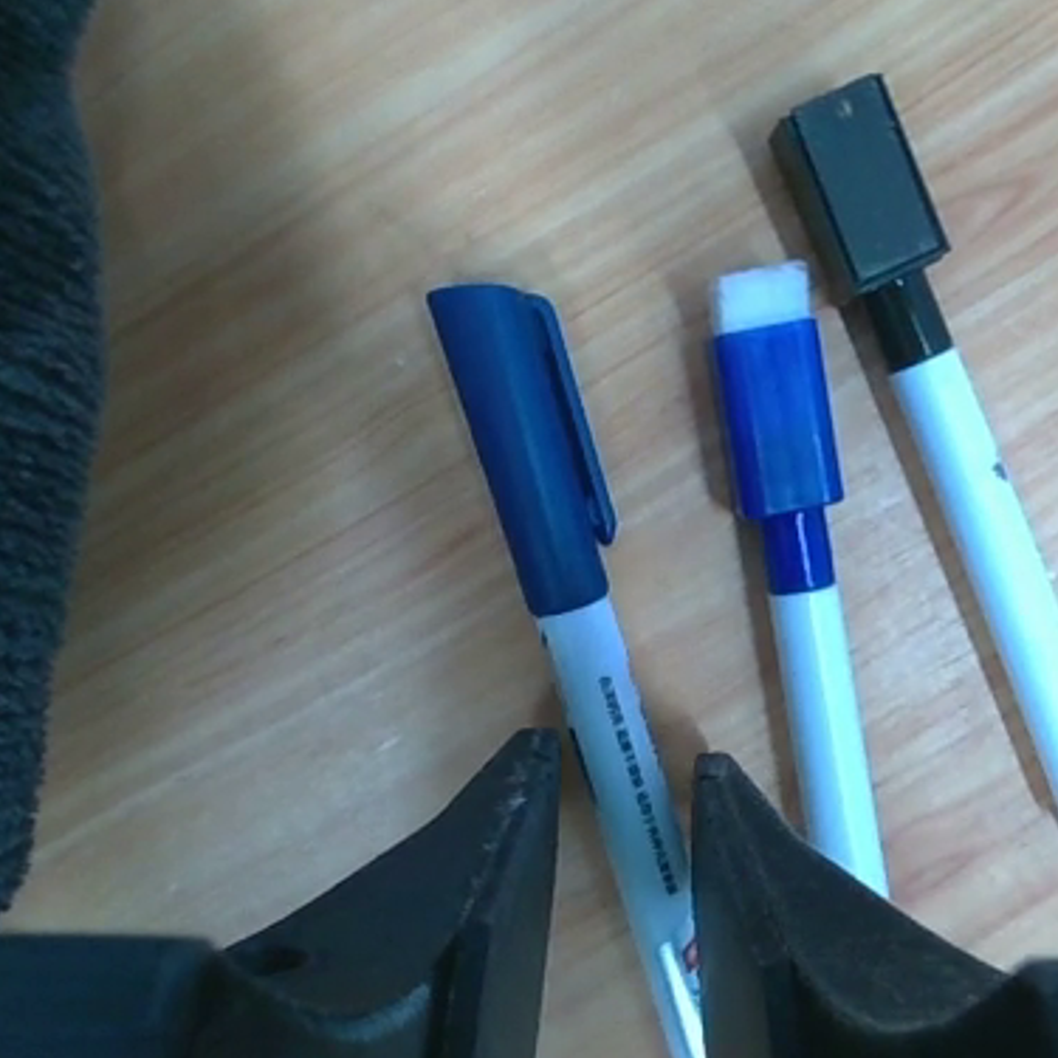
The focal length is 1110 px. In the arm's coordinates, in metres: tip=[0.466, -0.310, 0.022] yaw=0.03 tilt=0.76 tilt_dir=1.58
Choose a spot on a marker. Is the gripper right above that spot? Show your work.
Marker: pixel (842, 142)
Where the gripper would land: (618, 762)
Error right in the picture ≈ 0.025 m
Error up in the picture ≈ 0.077 m
Picture right, in the arm's axes = (cos(yaw), sin(yaw)) = (cos(0.03), sin(0.03)) = (1.000, 0.030)
Picture up, in the arm's axes = (-sin(yaw), cos(yaw)) = (-0.030, 1.000)
Move = error right · picture right + error up · picture up = 0.025 · (1.000, 0.030) + 0.077 · (-0.030, 1.000) = (0.023, 0.078) m
Goal = tip + move = (0.466, -0.310) + (0.023, 0.078) = (0.489, -0.232) m
Distance to move = √(0.023² + 0.078²) = 0.081 m
Lined up (within 0.02 m)? 0.081 ≥ 0.02, so no
